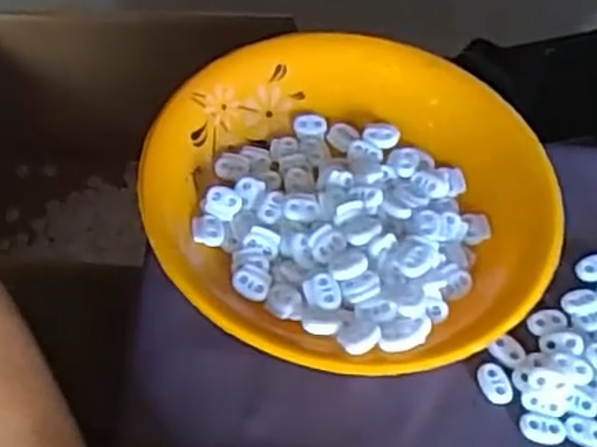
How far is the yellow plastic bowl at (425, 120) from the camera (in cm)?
47.9
